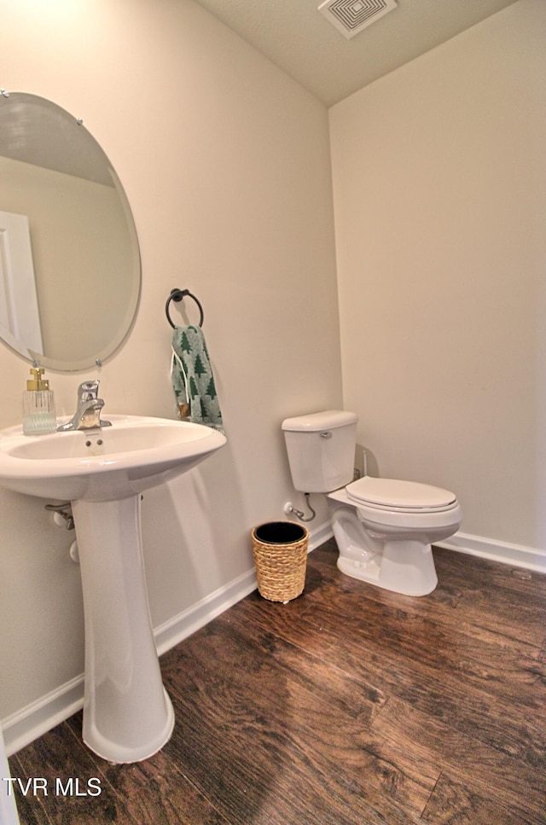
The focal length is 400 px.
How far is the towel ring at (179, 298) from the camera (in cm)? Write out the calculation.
Endpoints: (174, 288), (174, 329)
Real size ≈ 14.3 cm
Size in pixels = 329 - 288 = 41 px
Depth = focal length * real size / size in pixels = 400 * 14.3 / 41 = 139.5 cm
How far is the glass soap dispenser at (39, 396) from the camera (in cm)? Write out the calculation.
Endpoints: (38, 367), (38, 435)
Real size ≈ 17.8 cm
Size in pixels = 435 - 367 = 68 px
Depth = focal length * real size / size in pixels = 400 * 17.8 / 68 = 104.7 cm
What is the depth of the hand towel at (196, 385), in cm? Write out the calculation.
Endpoints: (184, 325), (205, 425)
Real size ≈ 35.3 cm
Size in pixels = sqrt((205 - 184)^2 + (425 - 325)^2) = 102 px
Depth = focal length * real size / size in pixels = 400 * 35.3 / 102 = 138.4 cm
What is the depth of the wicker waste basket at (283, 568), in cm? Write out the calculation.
Endpoints: (280, 521), (280, 604)
Real size ≈ 33.5 cm
Size in pixels = 604 - 521 = 83 px
Depth = focal length * real size / size in pixels = 400 * 33.5 / 83 = 161.4 cm
